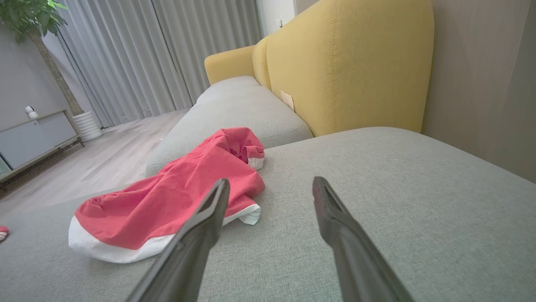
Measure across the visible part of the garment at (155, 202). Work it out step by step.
Real size ≈ 23.5 cm
Endpoints: (69, 229), (256, 171)
Size in the image = √((256 − 69)² + (229 − 171)²) = 196 px
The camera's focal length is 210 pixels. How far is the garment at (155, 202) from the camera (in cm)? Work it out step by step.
Distance = focal length × real size ÷ size in the image = 210 × 23.5 ÷ 196 = 25.2 cm
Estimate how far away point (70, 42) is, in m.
2.877
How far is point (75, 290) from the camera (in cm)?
20.9
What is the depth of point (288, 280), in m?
0.182
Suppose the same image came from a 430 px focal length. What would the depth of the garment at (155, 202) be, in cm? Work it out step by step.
Distance = focal length × real size ÷ size in the image = 430 × 23.5 ÷ 196 = 51.6 cm
